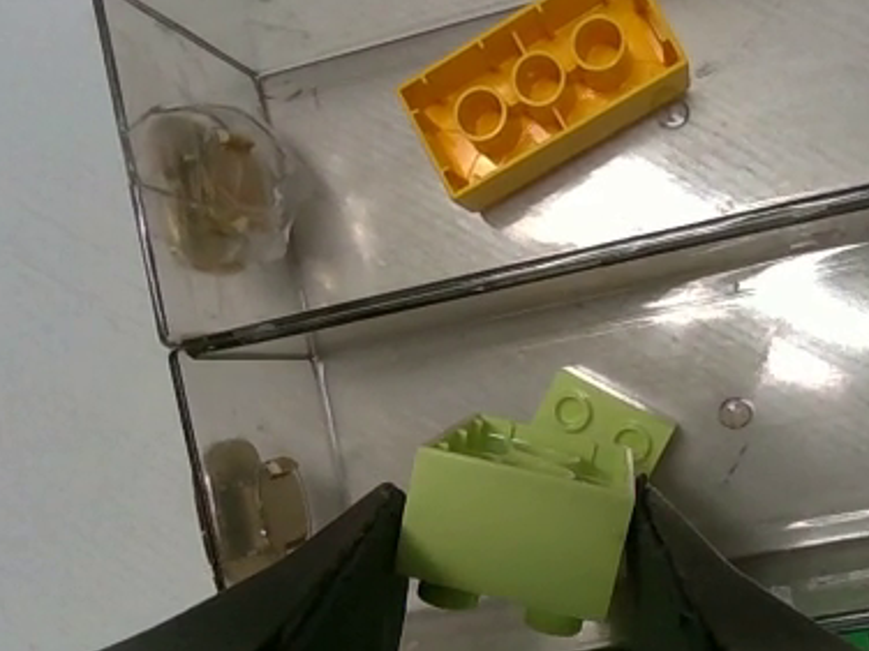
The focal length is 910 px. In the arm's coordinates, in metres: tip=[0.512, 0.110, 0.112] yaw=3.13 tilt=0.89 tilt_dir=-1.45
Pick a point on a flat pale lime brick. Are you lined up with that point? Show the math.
Flat pale lime brick: at (602, 421)
Where the gripper would land if lowered vertically: (517, 506)
Offset right in the picture: about 0.007 m
Offset up in the picture: about 0.012 m
Picture right, in the arm's axes = (cos(yaw), sin(yaw)) = (cos(3.13), sin(3.13)) = (-1.000, 0.012)
Picture up, in the arm's axes = (-sin(yaw), cos(yaw)) = (-0.012, -1.000)
Move = offset right * picture right + offset up * picture up = 0.007 * (-1.000, 0.012) + 0.012 * (-0.012, -1.000) = (-0.007, -0.012) m
Target = tip + move = (0.512, 0.110) + (-0.007, -0.012) = (0.505, 0.098) m
Distance to move = sqrt((-0.007)^2 + (-0.012)^2) = 0.014 m
Lined up (within 0.02 m)? 0.014 < 0.02, so yes
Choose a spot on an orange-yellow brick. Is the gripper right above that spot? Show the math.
Orange-yellow brick: at (541, 77)
Where the gripper would land if lowered vertically: (517, 506)
Offset right in the picture: about -0.010 m, ignoring height (the point only appears right of the landing spot because of the viewpoint)
Offset up in the picture: about 0.097 m
Picture right, in the arm's axes = (cos(yaw), sin(yaw)) = (cos(3.13), sin(3.13)) = (-1.000, 0.012)
Picture up, in the arm's axes = (-sin(yaw), cos(yaw)) = (-0.012, -1.000)
Move = offset right * picture right + offset up * picture up = -0.010 * (-1.000, 0.012) + 0.097 * (-0.012, -1.000) = (0.009, -0.097) m
Target = tip + move = (0.512, 0.110) + (0.009, -0.097) = (0.521, 0.013) m
Distance to move = sqrt(0.009^2 + (-0.097)^2) = 0.097 m
Lined up (within 0.02 m)? 0.097 >= 0.02, so no
